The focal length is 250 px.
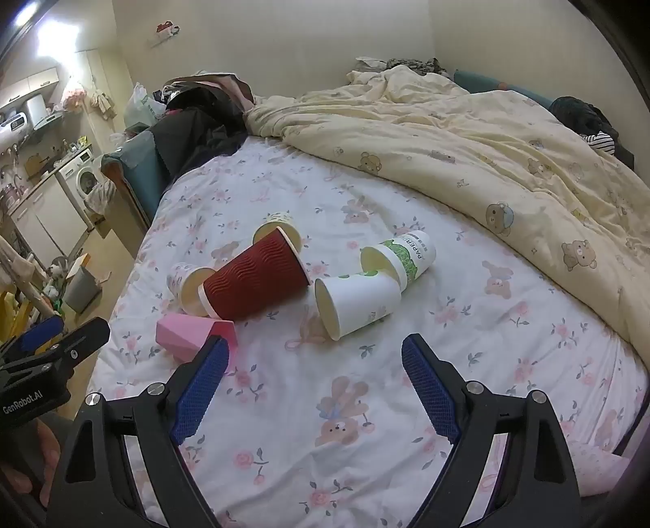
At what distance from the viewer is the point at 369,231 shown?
40.3 cm

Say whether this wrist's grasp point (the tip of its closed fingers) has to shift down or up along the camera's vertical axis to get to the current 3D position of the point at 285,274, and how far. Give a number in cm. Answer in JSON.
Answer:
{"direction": "up", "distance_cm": 3.1}

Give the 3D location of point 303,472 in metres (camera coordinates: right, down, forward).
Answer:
(-0.010, 0.186, 0.173)

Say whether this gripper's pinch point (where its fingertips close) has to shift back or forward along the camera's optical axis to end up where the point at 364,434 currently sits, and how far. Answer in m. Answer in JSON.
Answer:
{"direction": "forward", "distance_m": 0.066}

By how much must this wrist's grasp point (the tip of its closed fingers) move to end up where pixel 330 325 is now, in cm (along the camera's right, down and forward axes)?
(1.6, 2.6, 14.9)

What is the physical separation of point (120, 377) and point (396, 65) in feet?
5.814

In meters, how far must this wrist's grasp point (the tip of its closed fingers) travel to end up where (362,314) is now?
0.128

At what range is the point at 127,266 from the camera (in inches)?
48.88

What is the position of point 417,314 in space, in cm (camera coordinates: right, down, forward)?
(12.3, 5.3, 28.1)

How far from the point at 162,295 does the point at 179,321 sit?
0.145m

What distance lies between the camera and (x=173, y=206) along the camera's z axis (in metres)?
0.526

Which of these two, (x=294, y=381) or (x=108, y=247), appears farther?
(x=108, y=247)

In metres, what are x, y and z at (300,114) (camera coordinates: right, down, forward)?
(-0.046, -0.494, 0.681)

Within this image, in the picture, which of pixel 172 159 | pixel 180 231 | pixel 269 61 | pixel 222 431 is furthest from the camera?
pixel 269 61

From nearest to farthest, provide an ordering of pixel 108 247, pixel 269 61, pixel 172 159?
pixel 172 159
pixel 269 61
pixel 108 247

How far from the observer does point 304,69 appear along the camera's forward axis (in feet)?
3.780

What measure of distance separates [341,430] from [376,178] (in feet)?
1.519

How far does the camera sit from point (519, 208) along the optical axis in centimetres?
28.2

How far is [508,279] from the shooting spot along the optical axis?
0.271 m

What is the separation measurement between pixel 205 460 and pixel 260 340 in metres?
0.163

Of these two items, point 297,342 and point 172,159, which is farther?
point 172,159

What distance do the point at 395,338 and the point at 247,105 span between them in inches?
49.17

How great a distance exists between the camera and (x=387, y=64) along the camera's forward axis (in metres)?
1.103

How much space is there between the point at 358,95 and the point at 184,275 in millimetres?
1139

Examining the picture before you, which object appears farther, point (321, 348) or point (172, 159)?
point (172, 159)

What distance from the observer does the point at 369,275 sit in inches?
10.47

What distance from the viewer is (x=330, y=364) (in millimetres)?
258
